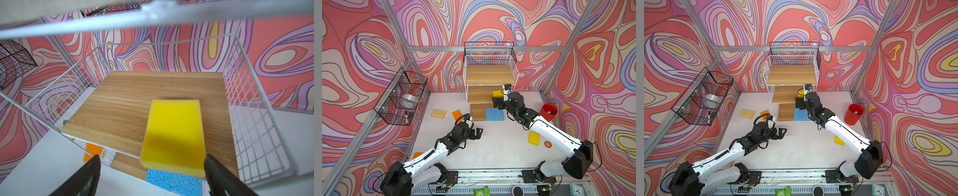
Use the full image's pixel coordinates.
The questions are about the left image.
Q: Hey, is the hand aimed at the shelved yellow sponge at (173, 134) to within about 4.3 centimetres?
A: Yes.
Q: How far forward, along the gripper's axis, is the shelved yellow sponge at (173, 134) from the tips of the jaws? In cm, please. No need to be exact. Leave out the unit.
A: 4
